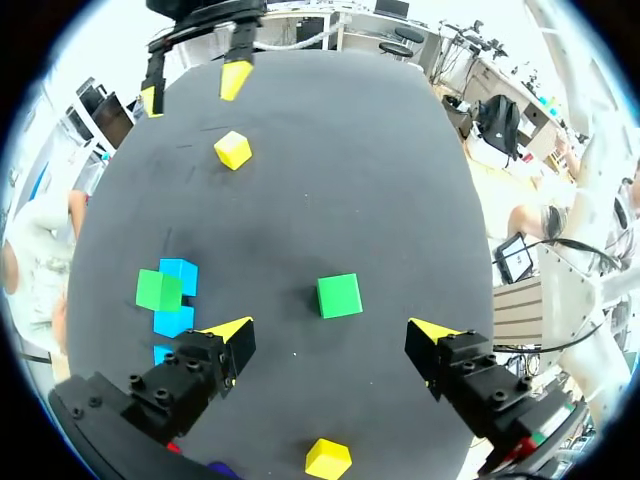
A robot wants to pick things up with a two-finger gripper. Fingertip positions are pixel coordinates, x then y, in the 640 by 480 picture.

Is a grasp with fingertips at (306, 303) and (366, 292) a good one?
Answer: Yes

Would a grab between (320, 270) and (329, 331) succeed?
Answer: Yes

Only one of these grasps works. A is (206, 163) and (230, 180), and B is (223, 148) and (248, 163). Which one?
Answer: B

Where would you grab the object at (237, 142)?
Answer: [[219, 170], [250, 141]]

